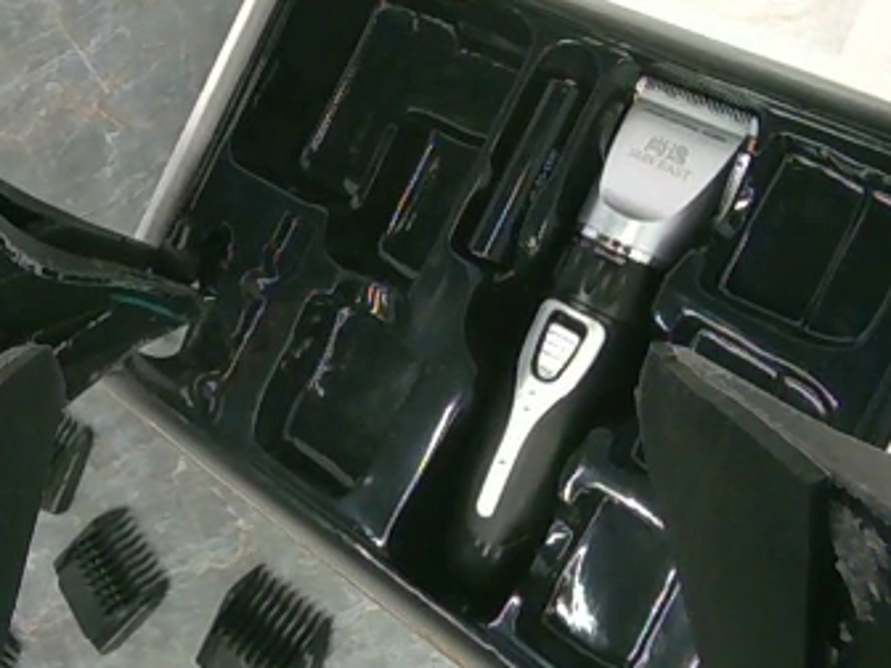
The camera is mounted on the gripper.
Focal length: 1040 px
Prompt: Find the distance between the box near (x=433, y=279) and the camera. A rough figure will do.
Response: Approximately 36 centimetres.

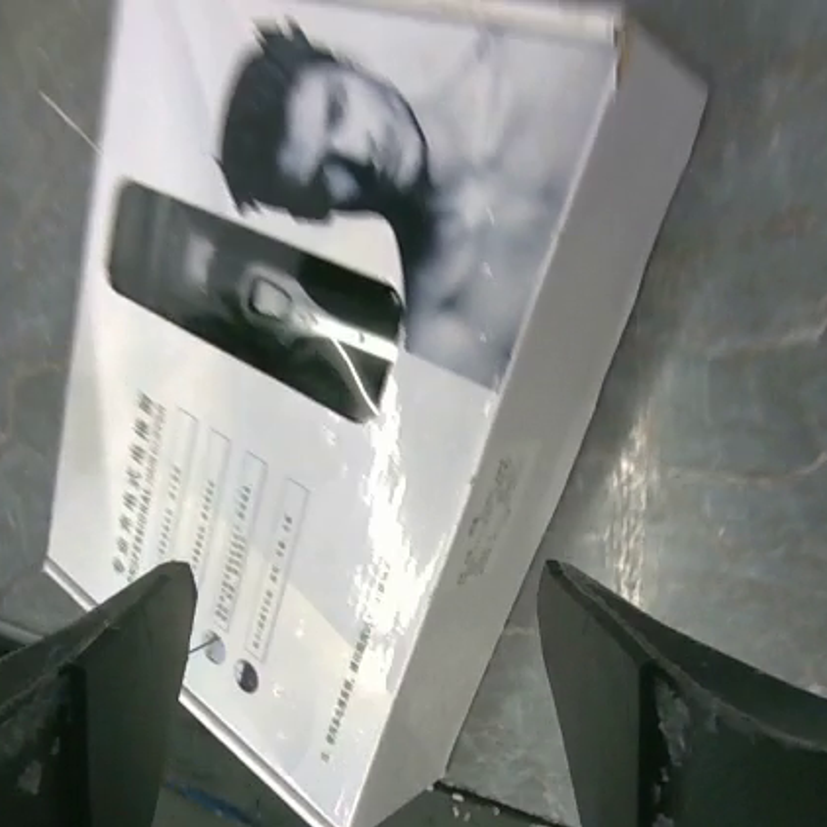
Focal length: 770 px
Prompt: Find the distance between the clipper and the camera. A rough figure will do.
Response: Approximately 26 centimetres.

